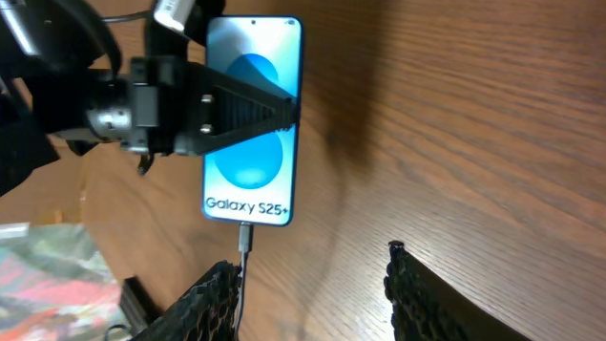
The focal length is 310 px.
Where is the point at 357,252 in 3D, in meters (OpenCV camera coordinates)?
(0.051, 0.077, 0.293)

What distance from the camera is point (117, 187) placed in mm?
660

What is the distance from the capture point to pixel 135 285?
580 millimetres

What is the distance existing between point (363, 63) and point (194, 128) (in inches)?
6.73

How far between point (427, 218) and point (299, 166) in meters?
0.144

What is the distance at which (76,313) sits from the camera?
93.2 cm

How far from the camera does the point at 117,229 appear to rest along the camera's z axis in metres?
0.655

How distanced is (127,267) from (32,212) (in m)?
0.350

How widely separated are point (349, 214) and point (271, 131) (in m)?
0.125

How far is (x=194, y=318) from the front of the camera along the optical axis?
0.067m

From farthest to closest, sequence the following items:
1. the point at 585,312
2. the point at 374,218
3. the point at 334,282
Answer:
the point at 334,282, the point at 374,218, the point at 585,312

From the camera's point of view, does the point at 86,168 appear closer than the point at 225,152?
No

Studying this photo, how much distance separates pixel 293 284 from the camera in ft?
1.122

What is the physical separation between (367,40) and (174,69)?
7.12 inches

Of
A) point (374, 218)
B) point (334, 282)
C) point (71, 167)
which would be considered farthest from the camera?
point (71, 167)

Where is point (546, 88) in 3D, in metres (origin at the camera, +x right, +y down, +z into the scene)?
(0.163, -0.055, 0.207)

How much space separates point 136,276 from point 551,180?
64.8 cm

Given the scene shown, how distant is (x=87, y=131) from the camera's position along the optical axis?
227 mm

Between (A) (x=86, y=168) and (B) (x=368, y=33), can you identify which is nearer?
(B) (x=368, y=33)

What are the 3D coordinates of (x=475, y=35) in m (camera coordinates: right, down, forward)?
(0.132, -0.103, 0.234)

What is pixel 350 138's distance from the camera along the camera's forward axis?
11.83 inches

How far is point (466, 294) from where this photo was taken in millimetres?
234

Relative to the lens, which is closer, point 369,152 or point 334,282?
point 369,152
